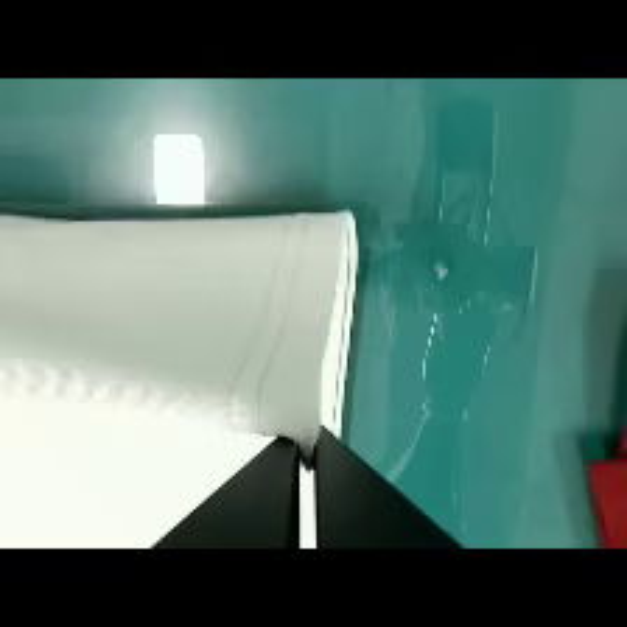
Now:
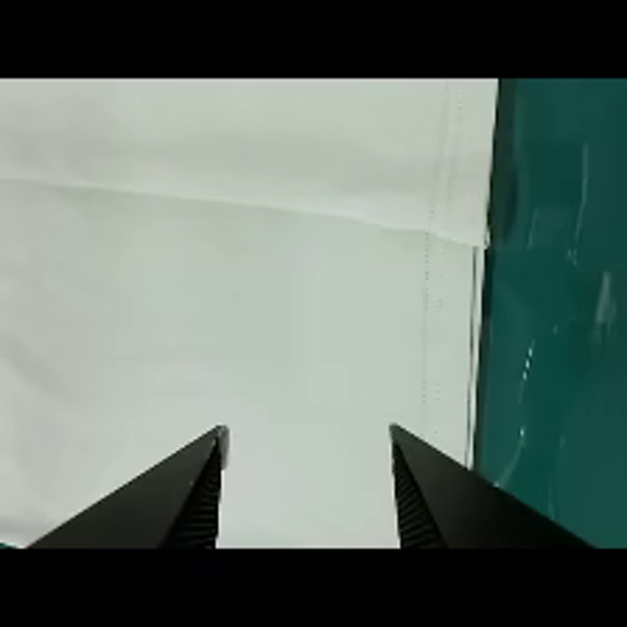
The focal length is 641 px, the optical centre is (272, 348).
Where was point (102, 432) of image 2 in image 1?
out of view
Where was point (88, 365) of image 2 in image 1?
out of view
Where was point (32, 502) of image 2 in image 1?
out of view
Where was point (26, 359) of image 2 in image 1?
out of view
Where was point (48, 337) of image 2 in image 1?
out of view
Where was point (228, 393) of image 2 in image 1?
out of view
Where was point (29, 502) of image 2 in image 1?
out of view
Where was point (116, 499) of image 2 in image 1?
on the gripper
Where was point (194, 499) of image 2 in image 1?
on the gripper
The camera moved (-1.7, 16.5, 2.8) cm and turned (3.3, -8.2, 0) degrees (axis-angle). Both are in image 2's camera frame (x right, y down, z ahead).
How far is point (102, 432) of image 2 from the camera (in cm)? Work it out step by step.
Match in image 1: out of view, so can't triangulate
Estimated depth ≈ 38.5 cm
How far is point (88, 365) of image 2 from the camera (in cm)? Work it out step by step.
Match in image 1: out of view, so can't triangulate
Estimated depth ≈ 37.4 cm
